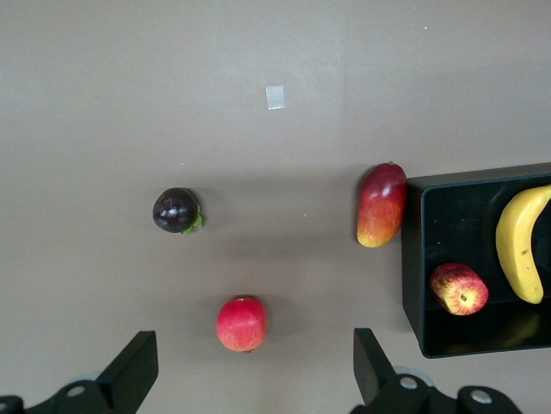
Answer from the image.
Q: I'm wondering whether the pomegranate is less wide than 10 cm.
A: Yes.
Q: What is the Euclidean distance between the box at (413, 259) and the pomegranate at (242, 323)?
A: Approx. 25.5 cm.
